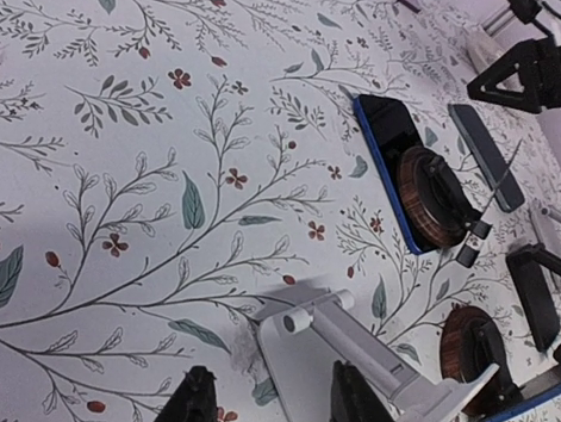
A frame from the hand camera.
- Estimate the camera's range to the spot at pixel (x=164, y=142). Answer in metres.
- About 0.231 m
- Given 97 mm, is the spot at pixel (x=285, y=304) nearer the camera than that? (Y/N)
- N
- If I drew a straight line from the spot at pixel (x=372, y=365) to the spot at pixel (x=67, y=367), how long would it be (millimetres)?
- About 139 mm
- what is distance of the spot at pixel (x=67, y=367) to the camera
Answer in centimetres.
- About 15.7 cm
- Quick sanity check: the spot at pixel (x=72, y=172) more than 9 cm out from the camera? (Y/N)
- Y
